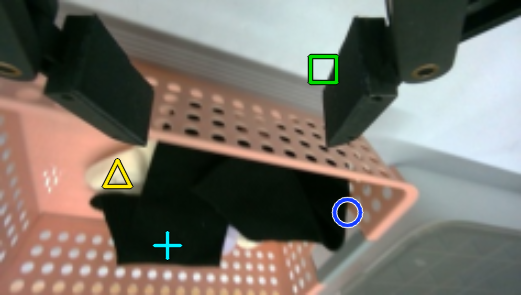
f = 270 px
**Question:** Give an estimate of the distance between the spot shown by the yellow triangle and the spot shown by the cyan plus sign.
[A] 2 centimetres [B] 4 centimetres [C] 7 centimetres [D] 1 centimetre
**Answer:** C

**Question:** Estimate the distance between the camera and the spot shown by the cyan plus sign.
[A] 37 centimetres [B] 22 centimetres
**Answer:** B

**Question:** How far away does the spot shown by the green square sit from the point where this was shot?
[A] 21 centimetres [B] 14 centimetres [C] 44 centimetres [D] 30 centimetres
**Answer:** A

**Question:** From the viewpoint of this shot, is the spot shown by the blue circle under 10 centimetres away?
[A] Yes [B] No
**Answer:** B

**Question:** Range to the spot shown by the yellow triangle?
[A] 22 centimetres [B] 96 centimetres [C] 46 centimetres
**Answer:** A

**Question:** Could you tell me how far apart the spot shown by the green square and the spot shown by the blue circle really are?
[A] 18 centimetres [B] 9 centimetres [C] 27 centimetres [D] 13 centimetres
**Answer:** D

